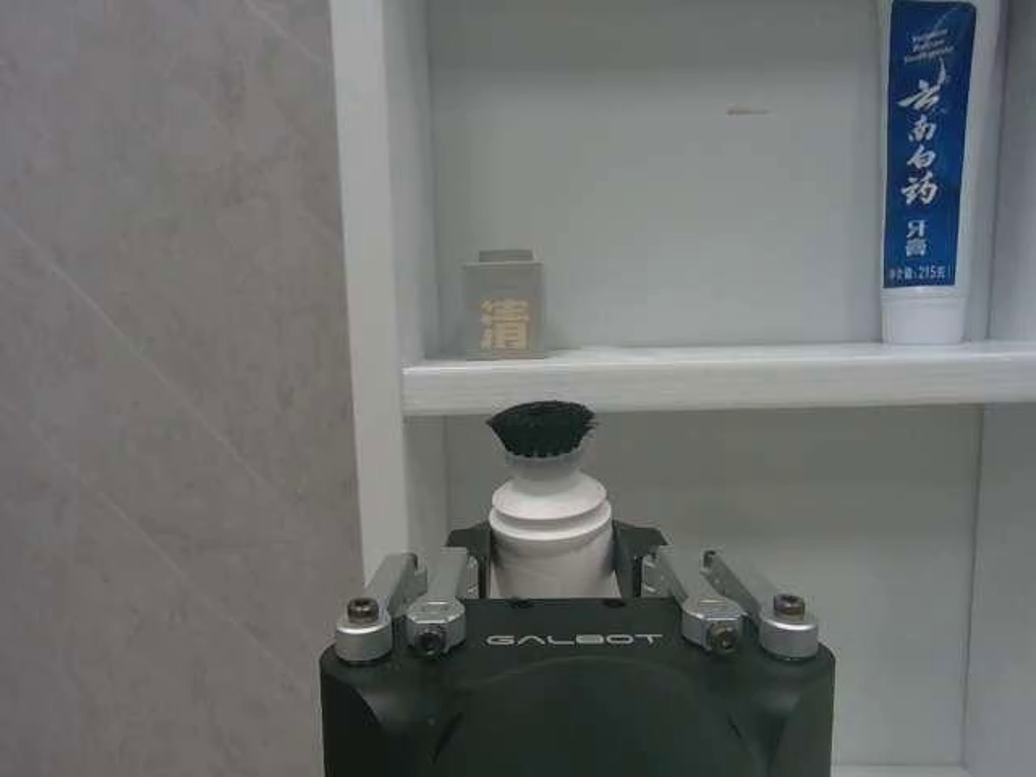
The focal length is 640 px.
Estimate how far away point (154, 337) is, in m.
0.334
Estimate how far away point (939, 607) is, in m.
0.330
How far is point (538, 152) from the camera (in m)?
0.309
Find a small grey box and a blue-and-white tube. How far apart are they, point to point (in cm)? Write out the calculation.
Small grey box: pixel (504, 301), depth ≈ 26.2 cm
Blue-and-white tube: pixel (926, 170), depth ≈ 27.4 cm
Difference across the image ≈ 19.3 cm
Depth difference = 27.4 - 26.2 = 1.2 cm
Total distance = √(difference across the image² + depth difference²) = √(19.3² + 1.2²) = 19.3 cm
